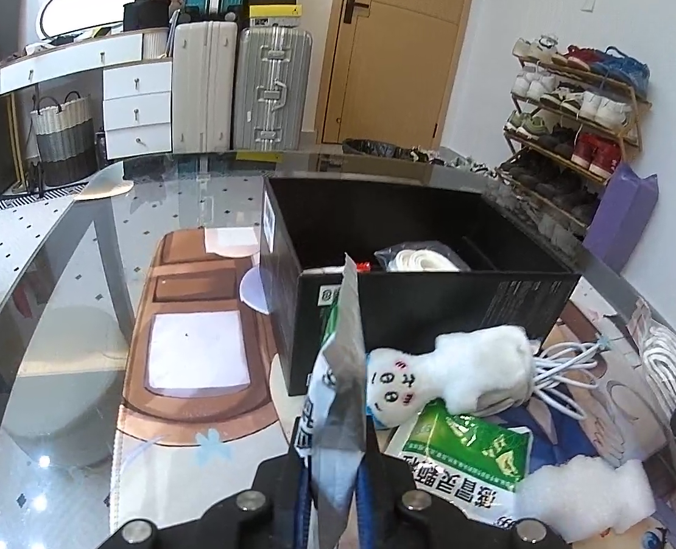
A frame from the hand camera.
> Guess how far point (304,306) is from the lens.
0.15 meters
> How far is point (183,55) away from point (304,306)?
1.78 meters
> what's the real distance point (478,123) to point (154,37)
1.96 meters
> Identify whichever of point (154,37) and point (503,109) lies farther from the camera.
point (503,109)
> Point (478,123) — depth?
2.22 meters
> What is the distance between the camera and point (205,75)?
1.51 meters
> Distance of point (183,55) from the lens?
1.41 meters
> Guess how far point (351,544) is from the lens.
0.12 meters
